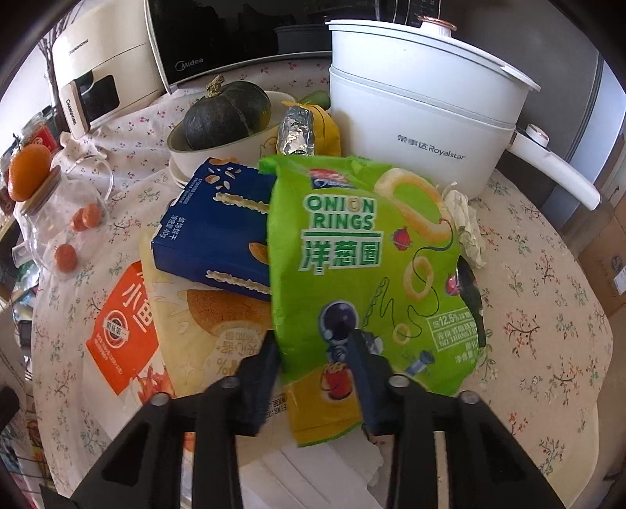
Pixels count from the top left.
Which is farther away in this picture, the spot at pixel (x=209, y=368) or the spot at pixel (x=197, y=97)?
spot at pixel (x=197, y=97)
Estimate how far from the lens the spot at pixel (x=489, y=203) is. (Unit: meters)
0.243
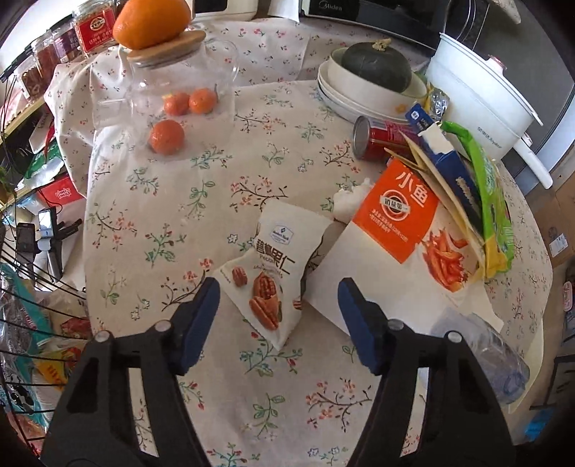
Which is farther away in this picture, the spot at pixel (x=377, y=153) or the spot at pixel (x=226, y=100)?
spot at pixel (x=226, y=100)
Estimate how far from the lens the spot at pixel (x=385, y=330) is. (Unit: meters)
0.069
